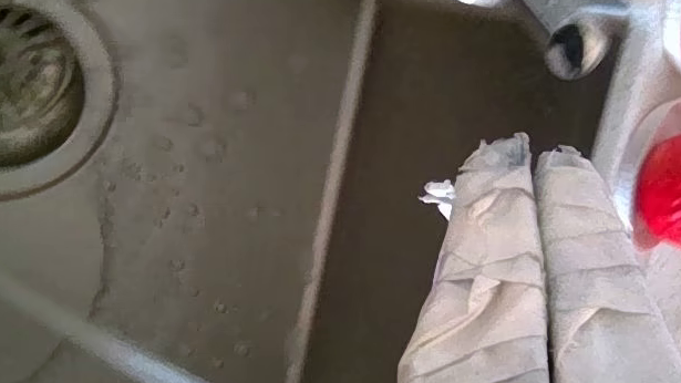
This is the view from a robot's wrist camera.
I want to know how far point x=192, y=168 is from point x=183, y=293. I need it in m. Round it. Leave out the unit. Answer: 0.09
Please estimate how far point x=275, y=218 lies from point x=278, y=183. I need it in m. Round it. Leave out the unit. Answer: 0.03
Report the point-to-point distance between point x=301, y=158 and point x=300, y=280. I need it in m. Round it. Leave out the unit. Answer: 0.10
